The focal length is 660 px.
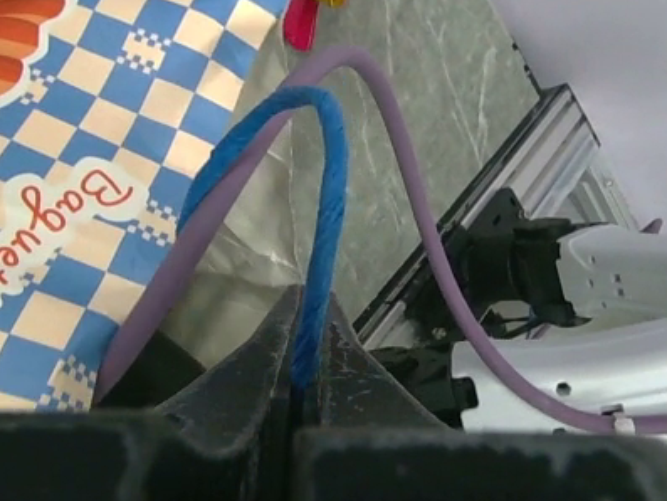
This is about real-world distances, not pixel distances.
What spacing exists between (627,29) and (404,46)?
265mm

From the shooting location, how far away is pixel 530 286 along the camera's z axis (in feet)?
1.851

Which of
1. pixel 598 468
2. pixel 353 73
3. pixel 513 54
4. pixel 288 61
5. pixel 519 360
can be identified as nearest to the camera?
pixel 598 468

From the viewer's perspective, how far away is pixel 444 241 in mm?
635

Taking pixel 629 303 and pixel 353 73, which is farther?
pixel 353 73

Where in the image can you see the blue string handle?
[328,221]

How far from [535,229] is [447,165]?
133 mm

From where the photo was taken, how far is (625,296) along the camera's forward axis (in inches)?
18.00

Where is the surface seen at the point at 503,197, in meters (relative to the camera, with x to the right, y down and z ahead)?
(0.179, -0.056, 0.689)

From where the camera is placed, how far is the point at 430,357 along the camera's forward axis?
1.002 ft

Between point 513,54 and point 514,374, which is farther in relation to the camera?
point 513,54

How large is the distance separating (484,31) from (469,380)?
0.533 metres

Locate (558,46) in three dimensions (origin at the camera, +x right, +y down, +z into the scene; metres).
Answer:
(0.266, -0.242, 0.763)

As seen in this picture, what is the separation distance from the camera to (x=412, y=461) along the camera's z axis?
3.6 centimetres

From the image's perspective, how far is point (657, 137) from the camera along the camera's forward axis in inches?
30.19

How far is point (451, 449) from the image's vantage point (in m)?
0.036

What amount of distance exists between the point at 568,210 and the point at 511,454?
80.3 cm

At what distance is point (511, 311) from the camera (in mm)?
635

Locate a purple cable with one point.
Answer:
(425, 221)
